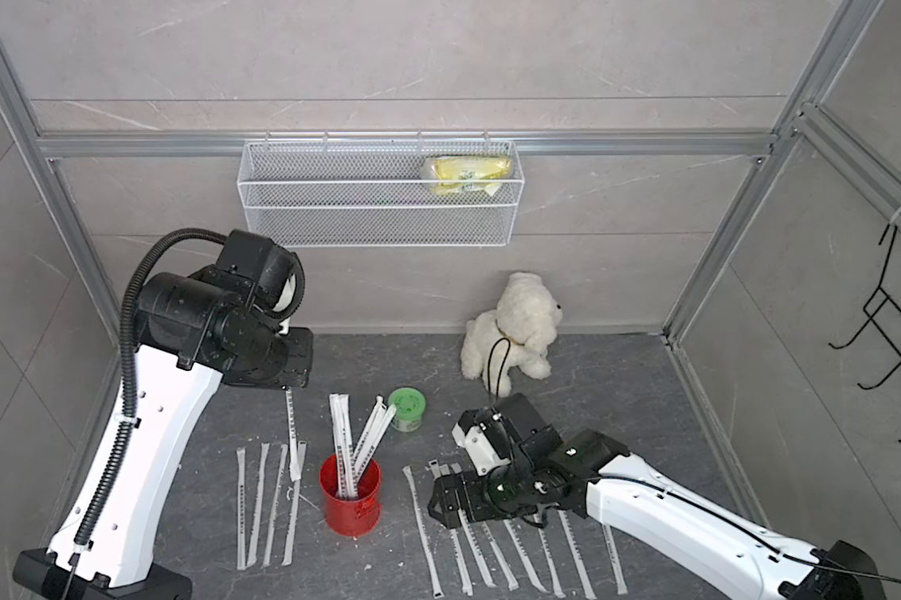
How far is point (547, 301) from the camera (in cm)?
100.3
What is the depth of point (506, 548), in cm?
92.3
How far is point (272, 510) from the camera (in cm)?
96.7
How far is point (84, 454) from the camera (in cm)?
110.4
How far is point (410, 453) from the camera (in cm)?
104.4
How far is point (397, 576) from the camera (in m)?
0.897
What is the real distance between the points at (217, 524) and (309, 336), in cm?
47.9
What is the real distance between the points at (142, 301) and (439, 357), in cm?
79.7
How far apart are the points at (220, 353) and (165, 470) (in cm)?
10.2
